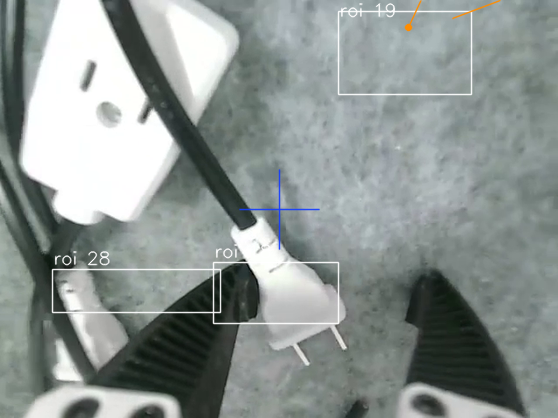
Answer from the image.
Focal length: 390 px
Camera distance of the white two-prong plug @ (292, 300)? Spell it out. Twelve centimetres.
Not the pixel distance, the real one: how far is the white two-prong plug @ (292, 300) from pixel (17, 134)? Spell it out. Nine centimetres.
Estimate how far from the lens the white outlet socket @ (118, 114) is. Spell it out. Nine centimetres.
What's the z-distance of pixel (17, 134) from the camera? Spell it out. Ten centimetres.
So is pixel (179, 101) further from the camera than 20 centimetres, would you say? No.
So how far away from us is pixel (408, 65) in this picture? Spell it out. Ten centimetres.
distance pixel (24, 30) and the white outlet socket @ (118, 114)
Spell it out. Three centimetres.
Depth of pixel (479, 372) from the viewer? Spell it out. Eight centimetres.
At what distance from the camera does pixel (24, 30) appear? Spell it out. Nine centimetres.
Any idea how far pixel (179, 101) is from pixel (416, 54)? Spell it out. Six centimetres.
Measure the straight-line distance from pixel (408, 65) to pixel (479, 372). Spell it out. Seven centimetres.
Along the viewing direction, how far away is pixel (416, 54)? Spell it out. Nine centimetres.
